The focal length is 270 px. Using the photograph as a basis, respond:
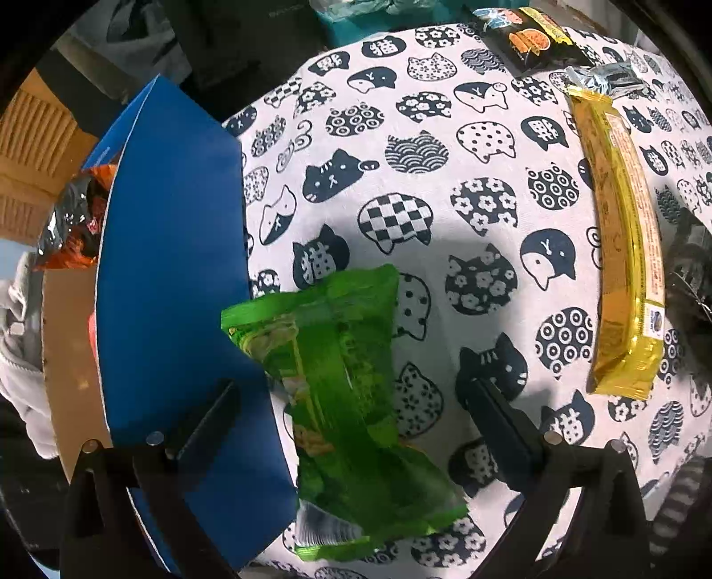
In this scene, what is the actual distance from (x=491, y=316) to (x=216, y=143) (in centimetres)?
22.4

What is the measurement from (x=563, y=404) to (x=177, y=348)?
19.3 cm

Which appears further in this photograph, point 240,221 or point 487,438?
point 240,221

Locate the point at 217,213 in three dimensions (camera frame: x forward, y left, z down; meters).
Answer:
(0.159, 0.091, -0.058)

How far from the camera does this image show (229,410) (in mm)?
100

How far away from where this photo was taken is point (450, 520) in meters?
0.083

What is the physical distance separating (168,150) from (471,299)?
190 mm

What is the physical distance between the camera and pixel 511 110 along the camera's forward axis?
14.0 cm

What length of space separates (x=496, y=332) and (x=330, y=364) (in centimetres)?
8.9

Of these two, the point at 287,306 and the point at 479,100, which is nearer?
the point at 287,306

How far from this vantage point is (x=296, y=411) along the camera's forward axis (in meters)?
0.077

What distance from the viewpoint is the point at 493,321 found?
0.405ft

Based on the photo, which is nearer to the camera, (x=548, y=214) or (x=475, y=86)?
(x=548, y=214)

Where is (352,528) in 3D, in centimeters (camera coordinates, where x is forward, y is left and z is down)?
(7.3, 0.1, 8.3)

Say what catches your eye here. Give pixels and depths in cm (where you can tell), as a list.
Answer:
- cat-print tablecloth (445, 147): 14.5 cm
- cardboard box (174, 267): 11.3 cm
- orange packet (75, 222)
- green snack bag (342, 382): 7.6 cm

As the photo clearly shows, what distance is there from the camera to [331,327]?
0.087m

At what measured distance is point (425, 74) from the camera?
0.511 feet

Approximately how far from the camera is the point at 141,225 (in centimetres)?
9.5
